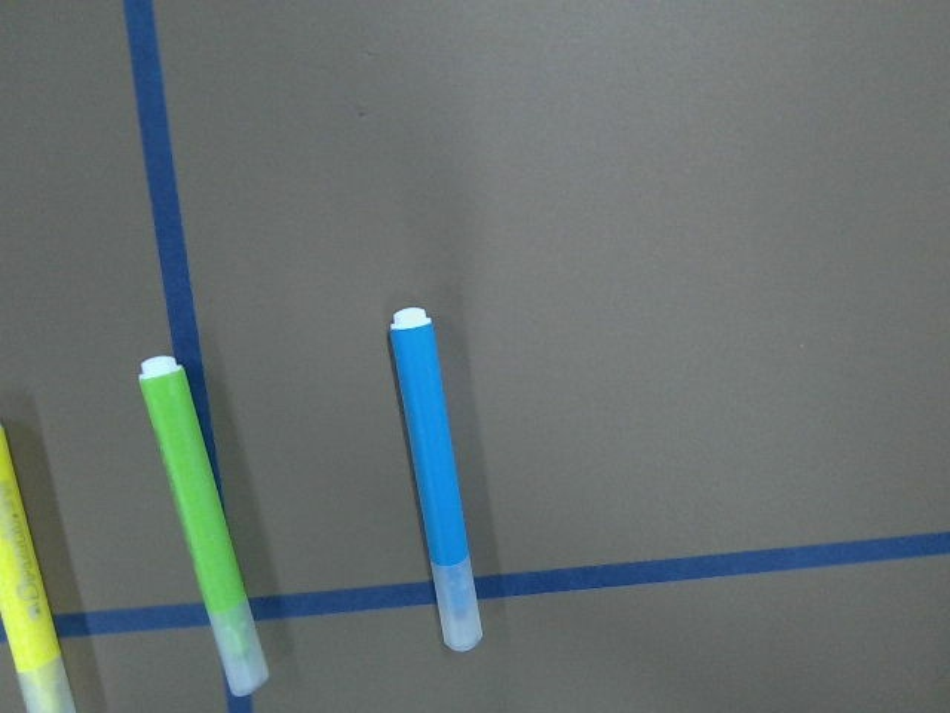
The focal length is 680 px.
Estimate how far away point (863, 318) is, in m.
0.27
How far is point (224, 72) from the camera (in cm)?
24.5
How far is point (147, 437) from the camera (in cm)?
26.2
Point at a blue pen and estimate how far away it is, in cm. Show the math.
Location: (410, 330)
Opposite edges: (408, 308), (462, 649)
Span in pixels = sqrt((462 - 408)**2 + (649 - 308)**2) = 345 px
Real span ~ 13.6 cm
Depth = focal length * real span / span in pixels = 680 * 13.6 / 345 = 26.8 cm
